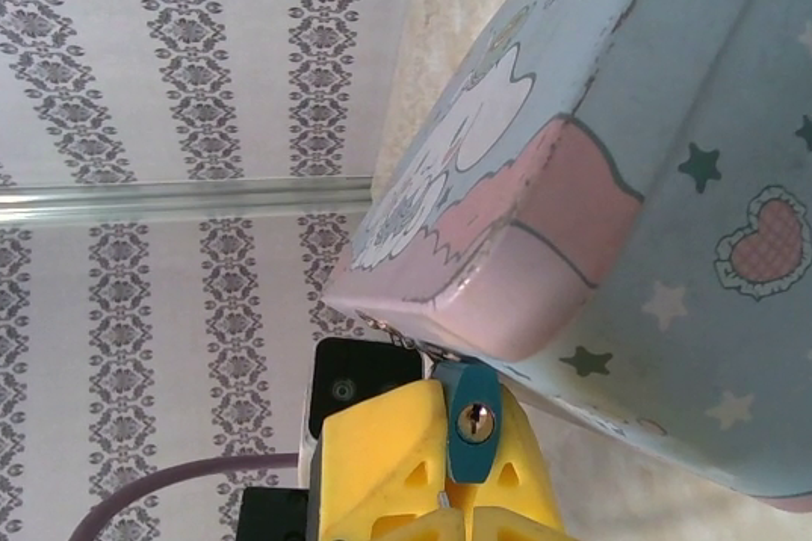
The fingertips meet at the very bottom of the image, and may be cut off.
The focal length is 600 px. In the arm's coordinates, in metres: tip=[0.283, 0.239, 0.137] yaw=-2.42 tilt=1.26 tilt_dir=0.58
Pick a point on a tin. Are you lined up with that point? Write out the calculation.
Tin: at (741, 171)
Going straight down, the gripper lands: right of the picture
Error right in the picture ≈ 0.004 m
Error up in the picture ≈ 0.055 m
Picture right, in the arm's axes = (cos(yaw), sin(yaw)) = (cos(-2.42), sin(-2.42)) = (-0.751, -0.661)
Picture up, in the arm's axes = (-sin(yaw), cos(yaw)) = (0.661, -0.751)
Move = error right * picture right + error up * picture up = 0.004 * (-0.751, -0.661) + 0.055 * (0.661, -0.751) = (0.033, -0.044) m
New position = tip + move = (0.283, 0.239) + (0.033, -0.044) = (0.316, 0.195) m
Length of the move = sqrt(0.033^2 + (-0.044)^2) = 0.055 m
Lined up (within 0.02 m)? 0.055 >= 0.02, so no
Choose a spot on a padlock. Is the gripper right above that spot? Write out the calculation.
Padlock: at (471, 438)
Going straight down, the gripper lands: right of the picture
Error right in the picture ≈ -0.032 m
Error up in the picture ≈ -0.001 m
Picture right, in the arm's axes = (cos(yaw), sin(yaw)) = (cos(-2.42), sin(-2.42)) = (-0.751, -0.661)
Picture up, in the arm's axes = (-sin(yaw), cos(yaw)) = (0.661, -0.751)
Move = error right * picture right + error up * picture up = -0.032 * (-0.751, -0.661) + (-0.001) * (0.661, -0.751) = (0.023, 0.022) m
New position = tip + move = (0.283, 0.239) + (0.023, 0.022) = (0.306, 0.261) m
Length of the move = sqrt(0.023^2 + 0.022^2) = 0.032 m
Lined up (within 0.02 m)? 0.032 >= 0.02, so no
